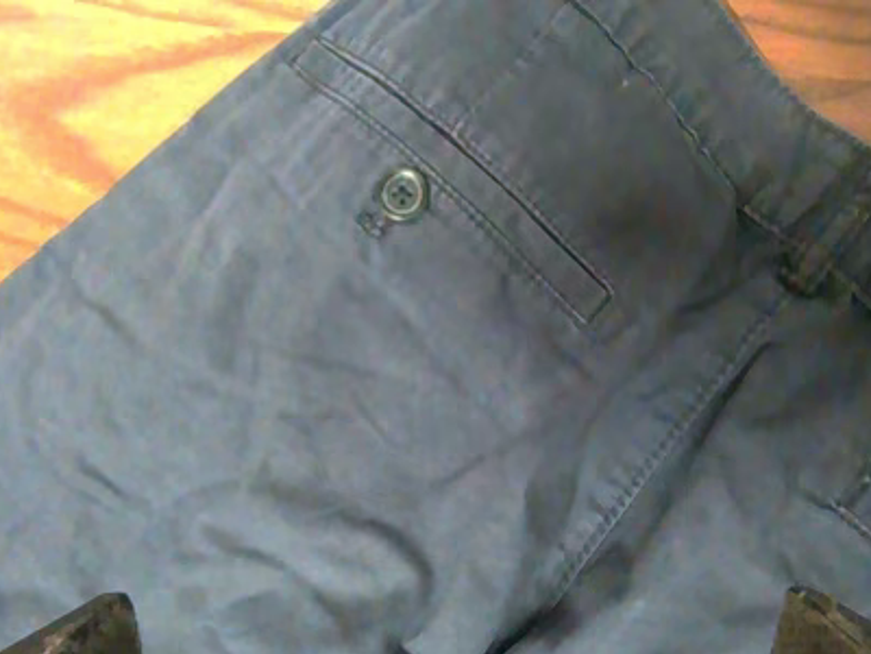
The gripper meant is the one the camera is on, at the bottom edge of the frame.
**How far forward, along the gripper's axis, is the metal button at pixel (406, 186) from the tips of the jaws in inches? Round it. Use a full sentence.**
The gripper's remaining advance to be level with the metal button at pixel (406, 186) is 6 in.

**You're trying to reach the metal button at pixel (406, 186). Move left or right? Use a full sentence.**
The side of the gripper that the metal button at pixel (406, 186) is on is the left.

